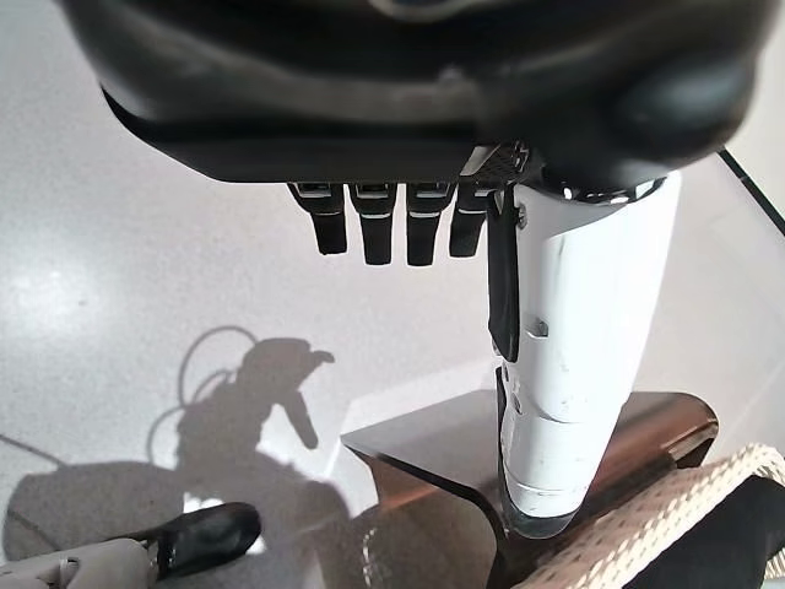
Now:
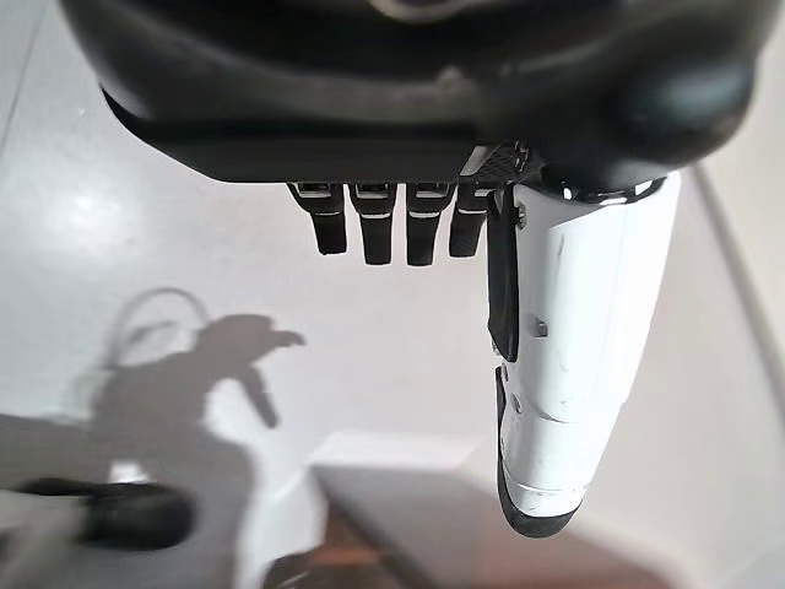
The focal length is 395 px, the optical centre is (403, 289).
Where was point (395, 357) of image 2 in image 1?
[384, 316]
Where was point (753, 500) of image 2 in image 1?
[763, 322]
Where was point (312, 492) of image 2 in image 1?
[350, 463]
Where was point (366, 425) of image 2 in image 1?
[379, 386]
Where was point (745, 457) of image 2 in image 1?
[744, 286]
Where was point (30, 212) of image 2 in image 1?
out of view
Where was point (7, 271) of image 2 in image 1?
out of view
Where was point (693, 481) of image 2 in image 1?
[702, 325]
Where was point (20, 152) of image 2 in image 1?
out of view
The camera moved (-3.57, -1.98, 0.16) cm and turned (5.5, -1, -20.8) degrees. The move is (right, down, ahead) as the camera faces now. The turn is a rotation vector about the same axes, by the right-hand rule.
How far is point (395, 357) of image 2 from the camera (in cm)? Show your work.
Match in image 1: (384, 316)
Lens distortion: small
Without the rotation = (384, 316) rotated by (-5.5, 1, 20.8) degrees = (375, 346)
Disparity in x = 375 - 395 = -20 px
Pixels from centre = 375 - 403 = -28 px
Depth = (focal length * move right - pixels from centre * move ahead) / disparity = (395 * (-3.57) - (-28) * 0.16) / (-20) = (-1410.15 - (-4.48)) / (-20) = -1405.67 / (-20) = 70.3 cm
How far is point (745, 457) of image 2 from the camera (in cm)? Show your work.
Match in image 1: (744, 286)
Lens distortion: small
Without the rotation = (744, 286) rotated by (-5.5, 1, 20.8) degrees = (734, 451)
Disparity in x = 734 - 745 = -11 px
Pixels from centre = 734 - 403 = 331 px
Depth = (focal length * move right - pixels from centre * move ahead) / disparity = (395 * (-3.57) - 331 * 0.16) / (-11) = (-1410.15 - 52.96) / (-11) = -1463.11 / (-11) = 133.0 cm
